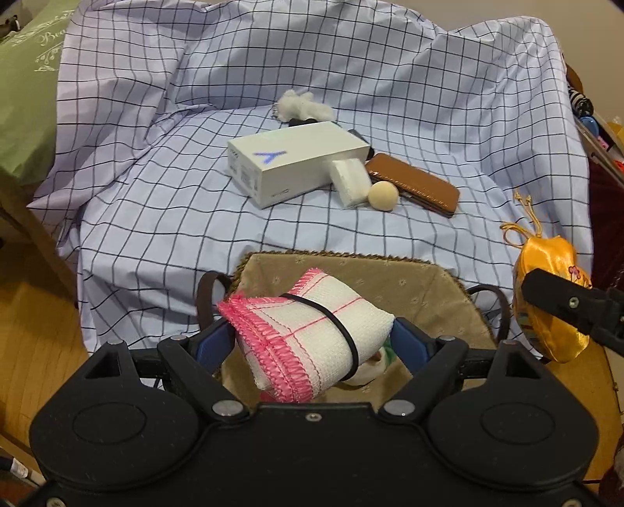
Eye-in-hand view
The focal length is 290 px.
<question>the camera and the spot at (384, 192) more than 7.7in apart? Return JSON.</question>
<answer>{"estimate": true}</answer>
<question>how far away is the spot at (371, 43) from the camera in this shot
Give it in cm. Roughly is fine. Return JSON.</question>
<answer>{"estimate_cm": 45}</answer>
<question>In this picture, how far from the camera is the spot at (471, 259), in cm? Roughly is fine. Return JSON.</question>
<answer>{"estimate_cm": 34}</answer>
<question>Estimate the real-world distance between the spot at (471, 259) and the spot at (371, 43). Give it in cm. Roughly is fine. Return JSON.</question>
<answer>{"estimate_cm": 44}</answer>
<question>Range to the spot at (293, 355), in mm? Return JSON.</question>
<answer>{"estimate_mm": 112}</answer>
